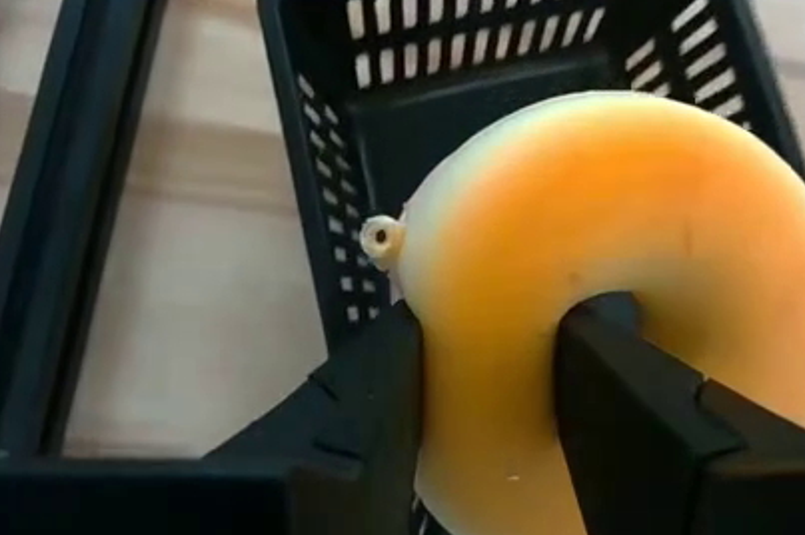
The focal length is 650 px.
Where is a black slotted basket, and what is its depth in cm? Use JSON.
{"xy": [426, 38], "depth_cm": 16.8}
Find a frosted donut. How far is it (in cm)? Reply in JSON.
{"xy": [612, 192], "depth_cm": 9.0}
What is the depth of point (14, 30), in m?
0.193
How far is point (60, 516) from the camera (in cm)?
3.5
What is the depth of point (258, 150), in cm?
19.0
